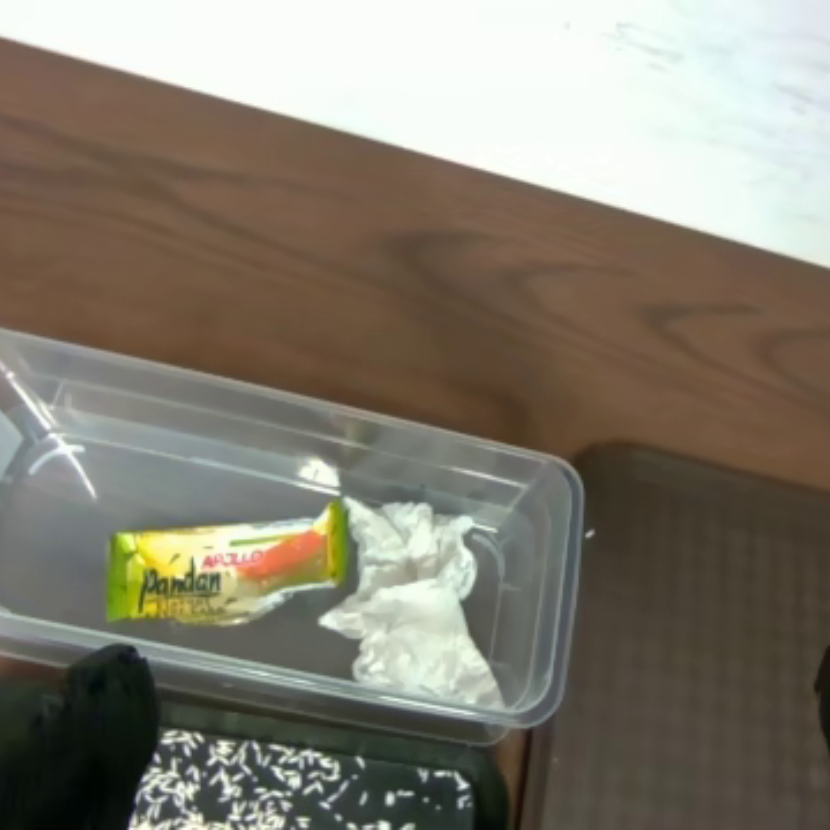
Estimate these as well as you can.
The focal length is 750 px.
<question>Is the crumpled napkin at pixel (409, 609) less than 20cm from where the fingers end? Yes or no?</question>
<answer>no</answer>
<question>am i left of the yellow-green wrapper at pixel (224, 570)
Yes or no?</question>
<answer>no</answer>
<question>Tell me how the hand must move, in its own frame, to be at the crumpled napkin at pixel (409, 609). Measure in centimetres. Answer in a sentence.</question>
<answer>The TCP reaches the crumpled napkin at pixel (409, 609) after a tool-frame translation of 3.8cm to the left, 19.7cm down and 24.3cm forward.</answer>
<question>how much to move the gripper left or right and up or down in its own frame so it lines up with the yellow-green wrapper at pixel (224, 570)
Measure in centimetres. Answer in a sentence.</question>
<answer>Move the gripper 14.3cm to the left and 18.8cm down.</answer>
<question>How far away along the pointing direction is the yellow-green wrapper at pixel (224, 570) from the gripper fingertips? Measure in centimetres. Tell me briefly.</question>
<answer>About 26.5cm along the axis.</answer>
